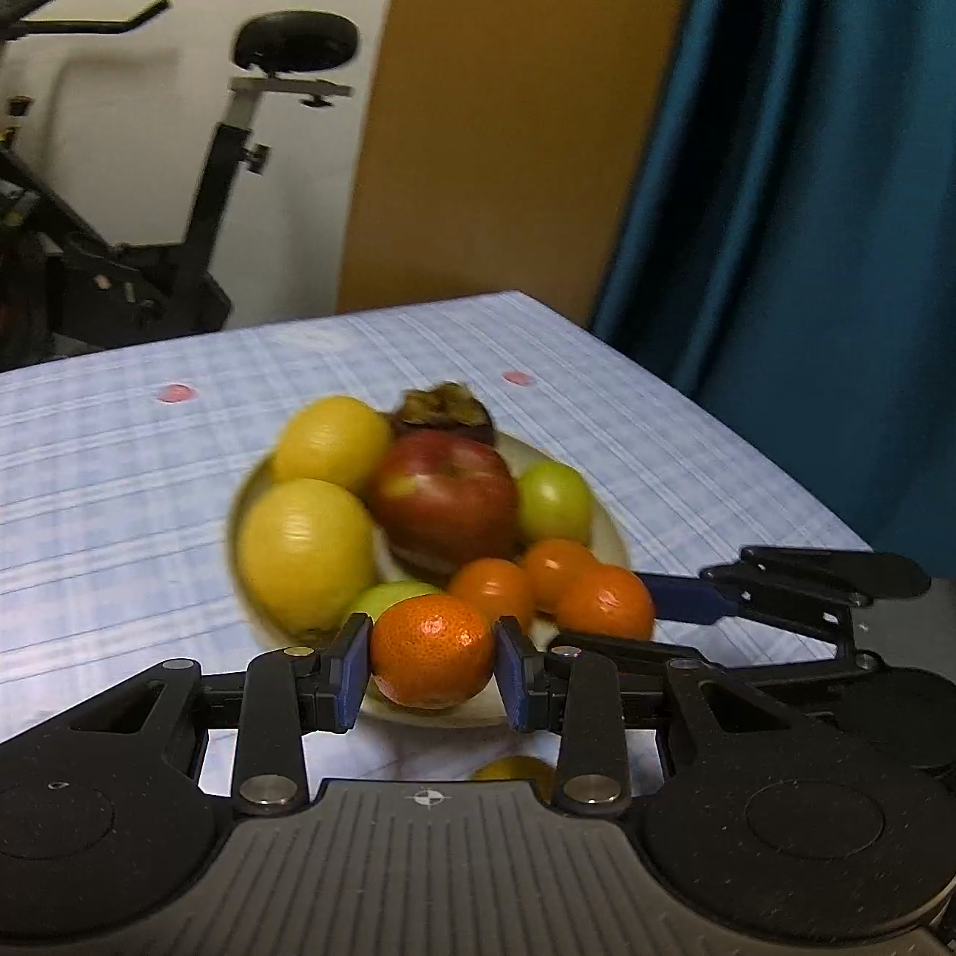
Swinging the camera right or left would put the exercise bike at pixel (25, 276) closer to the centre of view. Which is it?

left

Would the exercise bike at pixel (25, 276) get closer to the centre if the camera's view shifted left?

yes

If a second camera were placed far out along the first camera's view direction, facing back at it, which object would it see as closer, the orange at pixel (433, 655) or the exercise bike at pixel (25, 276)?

the exercise bike

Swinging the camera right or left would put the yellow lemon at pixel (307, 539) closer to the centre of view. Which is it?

left

